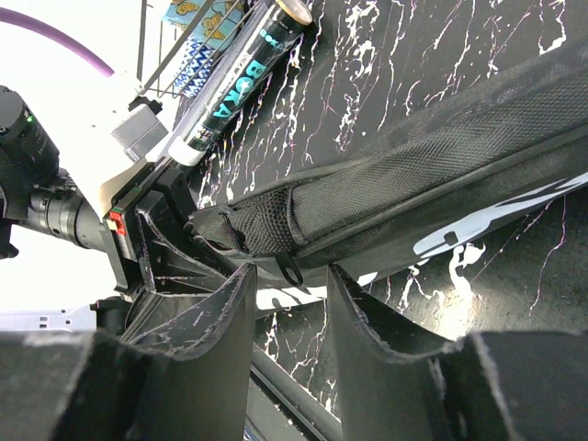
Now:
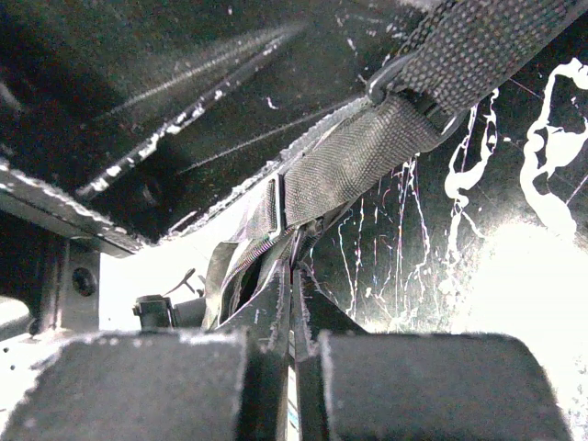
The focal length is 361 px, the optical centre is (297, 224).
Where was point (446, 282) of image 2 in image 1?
hidden
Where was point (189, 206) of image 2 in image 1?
moved
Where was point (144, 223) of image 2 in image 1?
moved
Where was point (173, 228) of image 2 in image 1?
moved
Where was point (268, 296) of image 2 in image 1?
on the gripper
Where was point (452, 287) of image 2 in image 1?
hidden
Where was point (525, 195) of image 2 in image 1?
[450, 275]
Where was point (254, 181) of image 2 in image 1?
moved
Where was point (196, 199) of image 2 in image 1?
moved
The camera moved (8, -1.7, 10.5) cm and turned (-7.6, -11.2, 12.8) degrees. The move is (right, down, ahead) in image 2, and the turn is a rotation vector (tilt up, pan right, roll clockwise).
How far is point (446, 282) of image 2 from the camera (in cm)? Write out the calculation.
In image 1: hidden, so can't triangulate
Depth ≈ 20.4 cm
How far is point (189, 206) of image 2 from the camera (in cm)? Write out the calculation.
In image 1: it moved, so can't triangulate
Depth ≈ 8.3 cm
